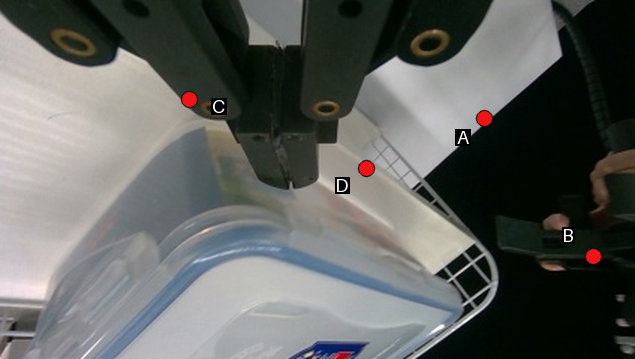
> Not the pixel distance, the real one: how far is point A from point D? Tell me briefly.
Around 16.6 inches, point to point.
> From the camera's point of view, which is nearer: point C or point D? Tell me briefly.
point C
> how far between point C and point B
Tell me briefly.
approx 11.0 inches
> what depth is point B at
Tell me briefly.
About 8.9 inches from the camera.
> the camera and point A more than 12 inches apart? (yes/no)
Yes
